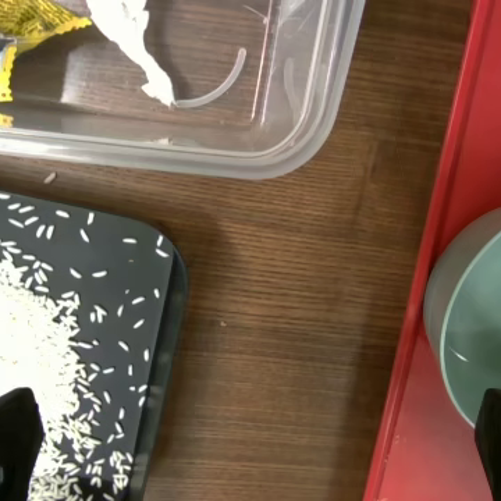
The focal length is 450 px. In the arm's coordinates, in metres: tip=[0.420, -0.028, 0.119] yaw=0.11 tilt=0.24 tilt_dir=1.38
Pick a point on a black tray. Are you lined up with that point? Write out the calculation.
Black tray: pixel (145, 262)
Spot straight below the gripper: (241, 260)
Error right in the image ≈ -0.045 m
Error up in the image ≈ 0.000 m
Image right, in the arm's axes = (cos(yaw), sin(yaw)) = (cos(0.11), sin(0.11)) = (0.994, 0.110)
Image up, in the arm's axes = (-sin(yaw), cos(yaw)) = (-0.110, 0.994)
Move = error right × image right + error up × image up = -0.045 × (0.994, 0.110) + 0.000 × (-0.110, 0.994) = (-0.045, -0.005) m
New position = tip + move = (0.420, -0.028) + (-0.045, -0.005) = (0.375, -0.033) m
Distance to move = √((-0.045)² + (-0.005)²) = 0.045 m
Lined up (within 0.02 m)? 0.045 ≥ 0.02, so no
